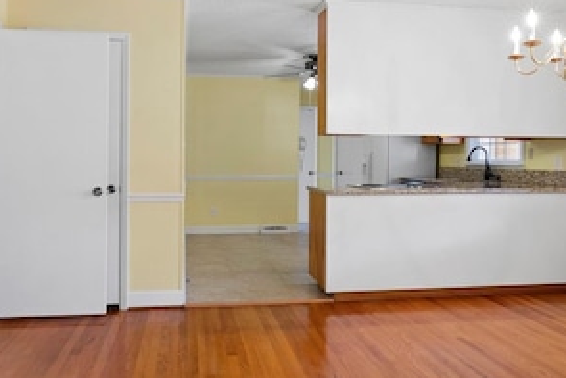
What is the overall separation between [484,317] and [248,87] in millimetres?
4649

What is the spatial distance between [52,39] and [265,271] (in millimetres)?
2867

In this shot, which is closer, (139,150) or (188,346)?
(188,346)

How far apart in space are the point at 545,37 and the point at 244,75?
3.94m

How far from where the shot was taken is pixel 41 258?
10.6ft

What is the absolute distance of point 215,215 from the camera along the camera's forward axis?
7042 millimetres

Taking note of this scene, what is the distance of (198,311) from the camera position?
354cm

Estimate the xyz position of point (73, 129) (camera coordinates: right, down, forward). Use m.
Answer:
(-1.48, -0.43, 3.20)

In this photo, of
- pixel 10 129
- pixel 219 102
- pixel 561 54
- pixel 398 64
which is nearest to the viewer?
pixel 561 54

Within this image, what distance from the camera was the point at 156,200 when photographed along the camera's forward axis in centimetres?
356

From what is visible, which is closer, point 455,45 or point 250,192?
point 455,45

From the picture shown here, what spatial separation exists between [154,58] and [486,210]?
9.97 feet

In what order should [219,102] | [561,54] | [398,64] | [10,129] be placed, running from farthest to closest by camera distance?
[219,102]
[398,64]
[10,129]
[561,54]

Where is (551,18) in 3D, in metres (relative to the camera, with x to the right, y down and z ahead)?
(2.37, -1.54, 4.26)

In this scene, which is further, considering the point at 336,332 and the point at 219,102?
the point at 219,102

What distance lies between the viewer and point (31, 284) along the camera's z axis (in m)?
3.23

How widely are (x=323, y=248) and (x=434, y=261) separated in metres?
0.95

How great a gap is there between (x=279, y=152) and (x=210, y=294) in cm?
357

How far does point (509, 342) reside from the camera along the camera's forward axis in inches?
121

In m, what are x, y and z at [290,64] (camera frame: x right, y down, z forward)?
(0.08, -1.69, 6.23)

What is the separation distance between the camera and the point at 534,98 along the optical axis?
430cm

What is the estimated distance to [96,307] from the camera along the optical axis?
11.0 feet

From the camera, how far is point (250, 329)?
10.5 ft
